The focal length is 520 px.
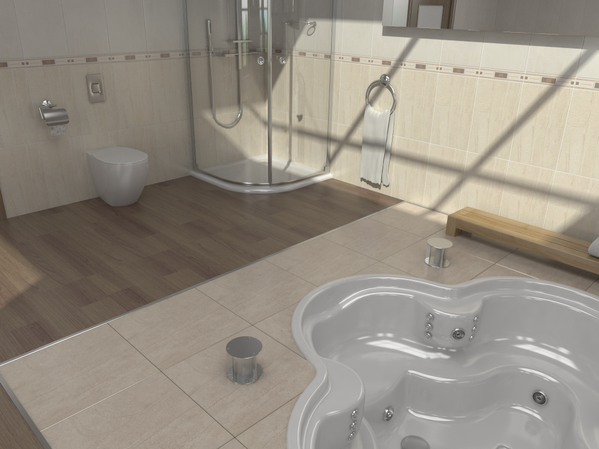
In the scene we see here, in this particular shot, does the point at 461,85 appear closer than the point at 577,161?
No

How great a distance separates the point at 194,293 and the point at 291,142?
72.5 inches

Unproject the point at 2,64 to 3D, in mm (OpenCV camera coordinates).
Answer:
(-1928, -1043, 3370)

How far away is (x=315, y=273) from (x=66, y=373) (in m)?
1.40

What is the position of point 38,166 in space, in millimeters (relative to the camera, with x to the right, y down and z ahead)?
(-1867, -417, 3717)

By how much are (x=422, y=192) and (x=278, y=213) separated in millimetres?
1132

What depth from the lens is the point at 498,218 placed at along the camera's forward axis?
3.47m

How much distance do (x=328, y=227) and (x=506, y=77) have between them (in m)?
1.51

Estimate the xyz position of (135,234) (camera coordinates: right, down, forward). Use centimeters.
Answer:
(-109, 7, 345)

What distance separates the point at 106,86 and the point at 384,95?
2.11m

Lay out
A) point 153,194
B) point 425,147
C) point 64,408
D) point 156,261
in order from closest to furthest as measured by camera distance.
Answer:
point 64,408, point 156,261, point 425,147, point 153,194

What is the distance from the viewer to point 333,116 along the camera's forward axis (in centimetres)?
445

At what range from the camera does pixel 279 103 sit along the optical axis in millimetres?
4040

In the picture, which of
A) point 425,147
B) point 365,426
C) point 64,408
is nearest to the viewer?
point 64,408

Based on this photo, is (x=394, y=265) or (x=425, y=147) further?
(x=425, y=147)

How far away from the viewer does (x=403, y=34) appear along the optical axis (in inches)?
148

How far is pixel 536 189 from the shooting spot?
337 centimetres

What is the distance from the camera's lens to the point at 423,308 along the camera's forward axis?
2.81m

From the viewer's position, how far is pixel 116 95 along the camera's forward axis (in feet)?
13.0

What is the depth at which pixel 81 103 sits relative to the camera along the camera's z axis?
3.80 metres

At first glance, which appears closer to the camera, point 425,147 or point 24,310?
point 24,310

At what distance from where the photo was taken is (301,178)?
14.5ft

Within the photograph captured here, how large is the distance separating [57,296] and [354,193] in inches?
95.5
